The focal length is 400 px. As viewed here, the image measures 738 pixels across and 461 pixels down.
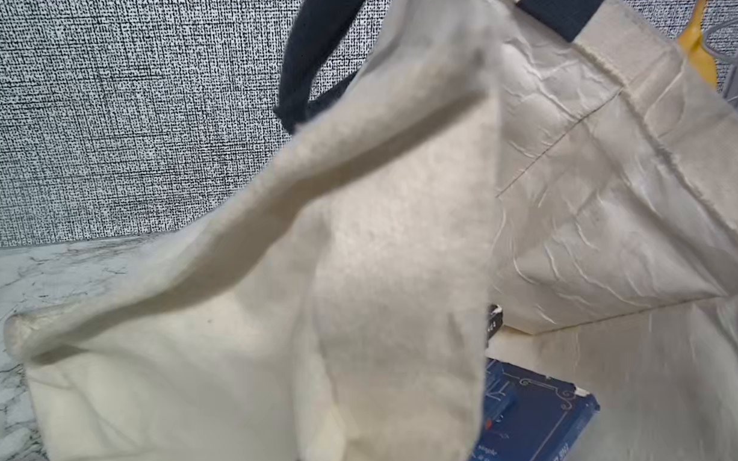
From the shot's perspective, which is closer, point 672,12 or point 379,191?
point 379,191

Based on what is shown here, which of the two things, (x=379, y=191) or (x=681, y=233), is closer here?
(x=379, y=191)

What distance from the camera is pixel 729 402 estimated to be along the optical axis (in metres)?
0.20

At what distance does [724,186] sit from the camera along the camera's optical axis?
0.20m

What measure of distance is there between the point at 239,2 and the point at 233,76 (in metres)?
0.08

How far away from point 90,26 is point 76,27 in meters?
0.01

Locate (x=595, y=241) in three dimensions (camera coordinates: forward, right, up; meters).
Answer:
(0.263, 0.134, -0.005)

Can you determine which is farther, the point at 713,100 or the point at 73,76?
the point at 73,76

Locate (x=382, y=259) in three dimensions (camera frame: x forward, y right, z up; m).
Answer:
(0.072, 0.002, -0.005)

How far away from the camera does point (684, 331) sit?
23.0 centimetres

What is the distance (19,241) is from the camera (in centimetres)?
48.3

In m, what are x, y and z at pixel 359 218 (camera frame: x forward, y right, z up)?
(0.073, -0.002, 0.002)

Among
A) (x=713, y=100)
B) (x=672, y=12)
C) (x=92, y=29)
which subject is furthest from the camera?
(x=672, y=12)

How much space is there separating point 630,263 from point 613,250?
0.41 inches

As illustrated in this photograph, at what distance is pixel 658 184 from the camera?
0.22 m

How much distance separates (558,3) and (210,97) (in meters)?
0.42

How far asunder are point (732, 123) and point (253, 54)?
0.44 meters

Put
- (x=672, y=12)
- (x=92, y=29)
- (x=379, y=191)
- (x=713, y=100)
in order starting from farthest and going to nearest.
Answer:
1. (x=672, y=12)
2. (x=92, y=29)
3. (x=713, y=100)
4. (x=379, y=191)

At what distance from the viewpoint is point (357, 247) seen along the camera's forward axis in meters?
0.07

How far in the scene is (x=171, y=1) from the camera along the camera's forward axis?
42.8 cm

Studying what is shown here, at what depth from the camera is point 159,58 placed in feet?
1.47

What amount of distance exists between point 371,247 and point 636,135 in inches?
7.95

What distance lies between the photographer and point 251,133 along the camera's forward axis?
515mm
